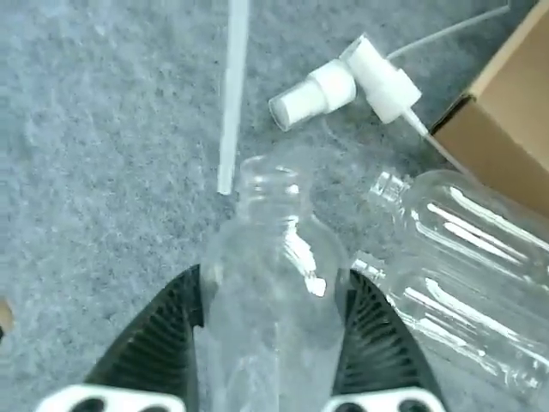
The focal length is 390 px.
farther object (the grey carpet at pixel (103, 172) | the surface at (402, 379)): The grey carpet at pixel (103, 172).
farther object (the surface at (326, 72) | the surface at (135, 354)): The surface at (326, 72).
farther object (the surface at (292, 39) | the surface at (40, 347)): The surface at (292, 39).
